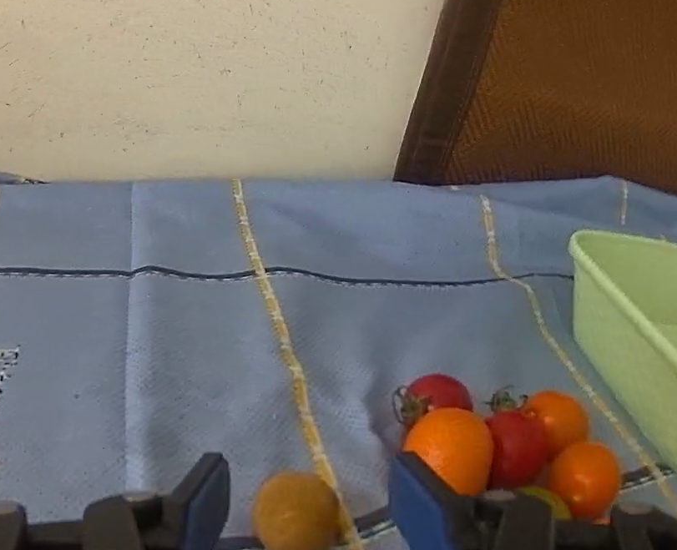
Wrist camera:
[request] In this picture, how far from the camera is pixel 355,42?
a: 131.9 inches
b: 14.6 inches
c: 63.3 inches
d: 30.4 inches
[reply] b
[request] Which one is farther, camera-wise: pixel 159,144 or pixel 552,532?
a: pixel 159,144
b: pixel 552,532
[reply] a
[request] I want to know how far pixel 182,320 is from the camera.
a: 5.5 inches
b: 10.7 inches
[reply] b
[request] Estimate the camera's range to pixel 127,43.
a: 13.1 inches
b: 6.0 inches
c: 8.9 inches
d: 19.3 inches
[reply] a
